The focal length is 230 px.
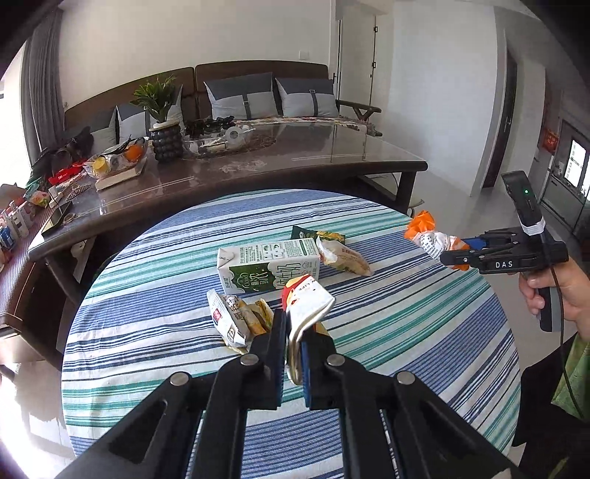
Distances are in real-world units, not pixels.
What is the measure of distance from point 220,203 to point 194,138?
0.319 metres

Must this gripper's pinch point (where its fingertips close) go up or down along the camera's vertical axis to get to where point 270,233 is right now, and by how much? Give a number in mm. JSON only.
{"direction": "up", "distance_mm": 70}

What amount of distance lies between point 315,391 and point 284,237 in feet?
1.000

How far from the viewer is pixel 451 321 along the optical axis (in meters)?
0.237

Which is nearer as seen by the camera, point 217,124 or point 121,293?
point 121,293

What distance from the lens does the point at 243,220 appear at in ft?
1.305

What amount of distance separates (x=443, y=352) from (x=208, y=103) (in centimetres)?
205.2

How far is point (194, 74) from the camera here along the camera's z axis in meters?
1.307

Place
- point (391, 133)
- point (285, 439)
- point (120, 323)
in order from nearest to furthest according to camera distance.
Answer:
1. point (285, 439)
2. point (120, 323)
3. point (391, 133)

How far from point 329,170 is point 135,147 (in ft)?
1.869

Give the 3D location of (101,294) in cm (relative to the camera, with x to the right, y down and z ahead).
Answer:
(-28.8, 6.1, 25.1)

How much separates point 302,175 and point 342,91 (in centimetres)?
317.9

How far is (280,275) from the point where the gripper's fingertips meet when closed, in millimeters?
133

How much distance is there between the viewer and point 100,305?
0.772 ft

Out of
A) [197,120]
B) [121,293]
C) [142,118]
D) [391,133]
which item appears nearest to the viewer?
[121,293]

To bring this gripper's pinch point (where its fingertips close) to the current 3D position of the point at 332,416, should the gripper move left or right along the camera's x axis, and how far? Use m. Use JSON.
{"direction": "right", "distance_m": 0.038}

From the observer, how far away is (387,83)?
2032 mm

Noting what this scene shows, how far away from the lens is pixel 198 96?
4.676 ft

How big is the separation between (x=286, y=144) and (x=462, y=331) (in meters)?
0.704

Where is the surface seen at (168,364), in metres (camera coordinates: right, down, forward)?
(-0.129, 0.116, 0.193)

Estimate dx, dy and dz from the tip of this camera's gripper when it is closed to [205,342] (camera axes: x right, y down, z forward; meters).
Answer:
(-0.092, 0.059, 0.087)

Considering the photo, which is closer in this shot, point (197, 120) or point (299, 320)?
point (299, 320)

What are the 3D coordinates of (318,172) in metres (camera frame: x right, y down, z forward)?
(0.068, -0.204, 0.532)

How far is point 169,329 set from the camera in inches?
8.87

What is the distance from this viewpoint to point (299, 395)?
0.596 feet

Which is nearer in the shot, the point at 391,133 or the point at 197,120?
the point at 197,120

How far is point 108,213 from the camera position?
37.3cm
